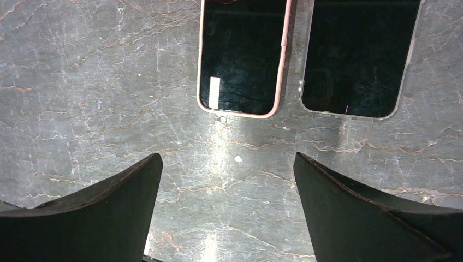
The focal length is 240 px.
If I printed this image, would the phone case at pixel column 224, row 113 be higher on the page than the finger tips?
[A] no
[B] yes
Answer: [B]
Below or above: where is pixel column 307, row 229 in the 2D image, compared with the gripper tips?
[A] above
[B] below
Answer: [B]
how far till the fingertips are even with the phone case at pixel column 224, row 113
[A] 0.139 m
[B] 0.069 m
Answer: [B]
